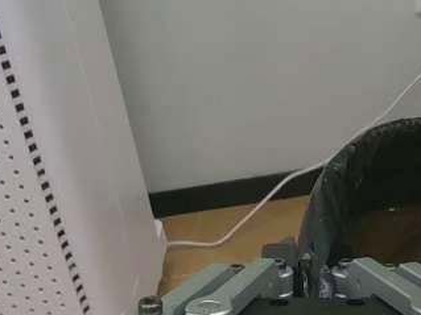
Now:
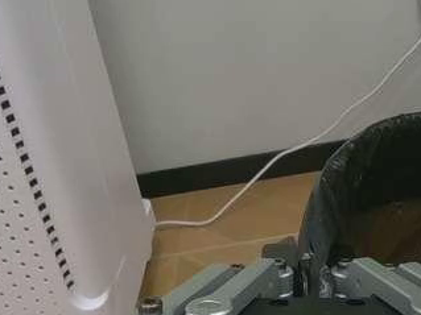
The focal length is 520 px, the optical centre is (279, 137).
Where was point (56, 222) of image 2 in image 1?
[74, 245]
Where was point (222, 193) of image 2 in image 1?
[232, 213]
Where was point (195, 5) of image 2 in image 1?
[209, 29]
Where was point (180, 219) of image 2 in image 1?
[191, 239]
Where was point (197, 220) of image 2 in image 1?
[208, 241]
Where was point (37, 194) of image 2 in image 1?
[57, 218]
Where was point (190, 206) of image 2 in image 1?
[200, 226]
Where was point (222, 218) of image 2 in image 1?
[232, 239]
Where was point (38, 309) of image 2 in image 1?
out of view
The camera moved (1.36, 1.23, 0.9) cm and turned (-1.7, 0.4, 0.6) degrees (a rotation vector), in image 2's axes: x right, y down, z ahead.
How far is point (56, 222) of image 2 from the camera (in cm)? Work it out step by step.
In image 1: (74, 245)
Lens distortion: small
Without the rotation = (74, 245) rotated by (1.7, -0.4, -0.6) degrees = (72, 231)
Disparity in x = 72 - 56 = 16 px
Pixels from centre = 72 - 279 = -207 px
Depth = (focal length * move right - pixels from centre * move ahead) / disparity = (520 * 1.36 - (-207) * 0.9) / 16 = (707.2 - (-186.3)) / 16 = 893.5 / 16 = 55.8 cm
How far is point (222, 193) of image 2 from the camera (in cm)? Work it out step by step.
In image 1: (232, 213)
Lens distortion: small
Without the rotation = (232, 213) rotated by (1.7, -0.4, -0.6) degrees = (229, 198)
Disparity in x = 229 - 222 = 7 px, too small to triangulate
Depth ≈ 109.8 cm
